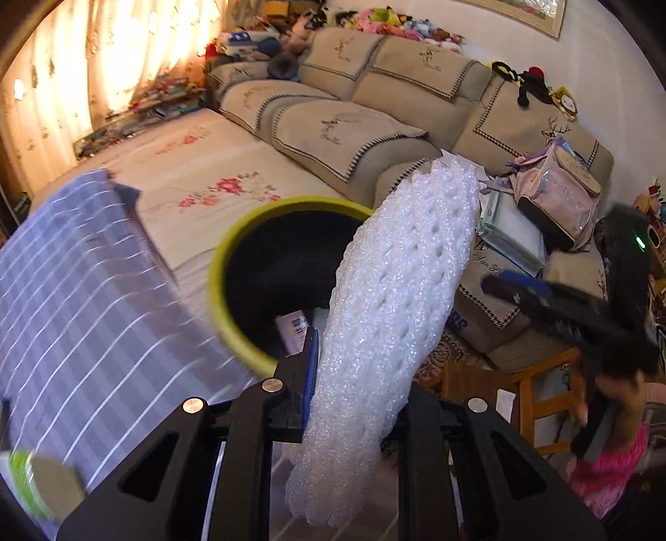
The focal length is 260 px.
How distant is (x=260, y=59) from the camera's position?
1410 millimetres

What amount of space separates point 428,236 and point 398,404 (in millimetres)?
53

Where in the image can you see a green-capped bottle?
[29,487]

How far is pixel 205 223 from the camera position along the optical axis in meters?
0.918

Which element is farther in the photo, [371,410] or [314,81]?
[314,81]

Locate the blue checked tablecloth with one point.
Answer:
(83, 300)

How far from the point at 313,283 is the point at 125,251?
291 mm

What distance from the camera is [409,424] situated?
0.198ft

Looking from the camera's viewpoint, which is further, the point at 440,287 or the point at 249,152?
the point at 249,152

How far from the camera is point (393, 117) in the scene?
1.222m

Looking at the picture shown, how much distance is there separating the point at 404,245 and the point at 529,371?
3.079ft

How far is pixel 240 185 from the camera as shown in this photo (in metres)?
1.078

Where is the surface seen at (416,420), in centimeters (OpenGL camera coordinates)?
(2.4, -4.1, -6.1)

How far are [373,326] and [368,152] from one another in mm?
970

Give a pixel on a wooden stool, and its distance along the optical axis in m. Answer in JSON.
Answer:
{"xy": [498, 384], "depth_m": 0.649}

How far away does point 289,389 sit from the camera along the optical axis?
7.8cm

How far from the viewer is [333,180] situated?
1.089m

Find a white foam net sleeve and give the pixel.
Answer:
[391,300]

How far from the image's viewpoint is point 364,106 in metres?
1.322

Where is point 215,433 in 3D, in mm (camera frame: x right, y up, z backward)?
(-35, -48, -61)

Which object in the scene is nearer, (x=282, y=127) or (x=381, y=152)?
(x=381, y=152)
